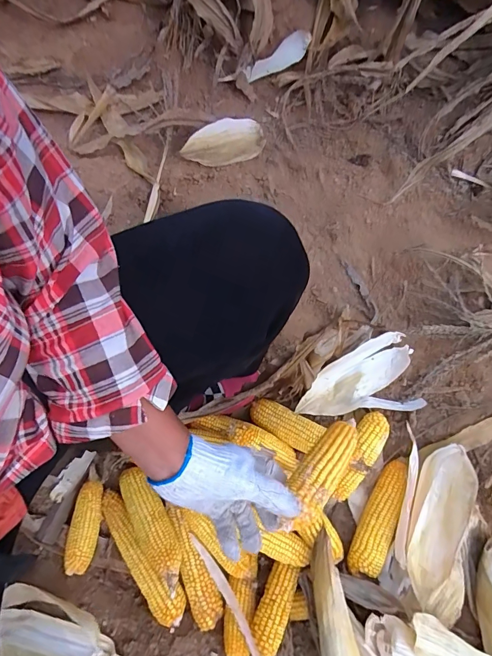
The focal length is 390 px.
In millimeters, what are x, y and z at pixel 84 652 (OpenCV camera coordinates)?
(-241, 483, 580)

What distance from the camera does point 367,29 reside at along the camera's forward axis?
3.145 ft

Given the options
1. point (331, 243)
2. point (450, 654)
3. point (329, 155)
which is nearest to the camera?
point (450, 654)

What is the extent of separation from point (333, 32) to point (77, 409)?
107.0 centimetres

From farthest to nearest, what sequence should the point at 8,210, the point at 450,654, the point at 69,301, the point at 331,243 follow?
the point at 331,243, the point at 450,654, the point at 69,301, the point at 8,210

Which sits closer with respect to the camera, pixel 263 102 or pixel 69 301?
pixel 69 301

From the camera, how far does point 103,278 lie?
1.166ft

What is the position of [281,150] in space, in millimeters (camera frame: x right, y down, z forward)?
(86, -425, 935)

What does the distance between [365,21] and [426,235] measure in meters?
0.612

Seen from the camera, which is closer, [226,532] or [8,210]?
[8,210]

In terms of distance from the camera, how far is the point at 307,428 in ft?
2.110

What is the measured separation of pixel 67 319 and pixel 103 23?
3.353 ft

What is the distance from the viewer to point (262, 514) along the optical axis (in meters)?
0.432

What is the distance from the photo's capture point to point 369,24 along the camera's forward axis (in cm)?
95.0

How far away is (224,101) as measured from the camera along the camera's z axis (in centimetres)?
95.7

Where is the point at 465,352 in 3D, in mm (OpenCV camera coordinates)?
(372, 41, 659)

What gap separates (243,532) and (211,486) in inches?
3.63

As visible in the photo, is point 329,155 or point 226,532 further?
point 329,155

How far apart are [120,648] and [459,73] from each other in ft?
4.286

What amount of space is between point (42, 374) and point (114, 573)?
1.504 ft

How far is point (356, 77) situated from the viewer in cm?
86.9

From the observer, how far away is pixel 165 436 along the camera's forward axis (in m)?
0.358

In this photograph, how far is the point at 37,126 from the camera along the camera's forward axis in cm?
28.8
